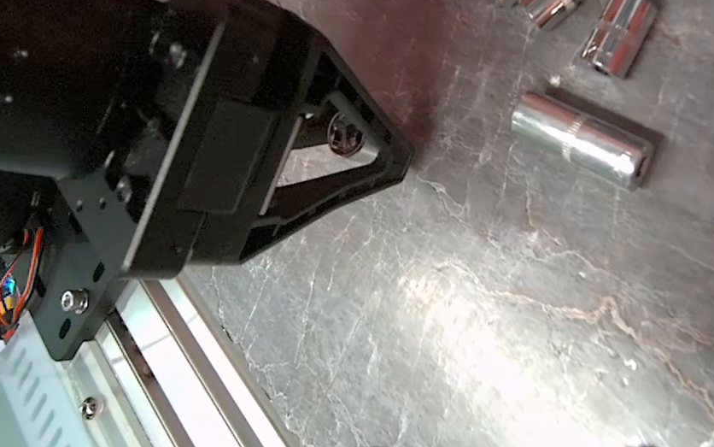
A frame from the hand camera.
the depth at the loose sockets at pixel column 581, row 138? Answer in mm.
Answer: Around 177 mm.
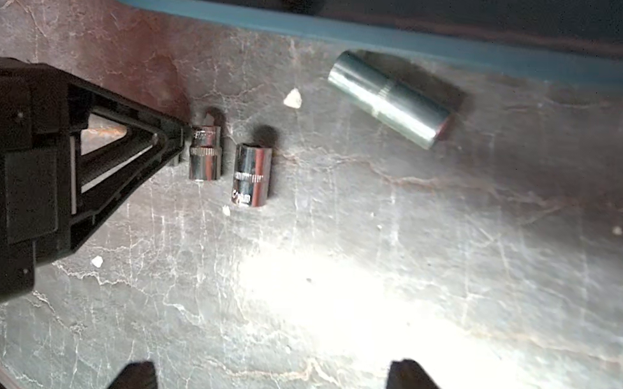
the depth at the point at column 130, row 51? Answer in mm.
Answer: Around 229 mm.
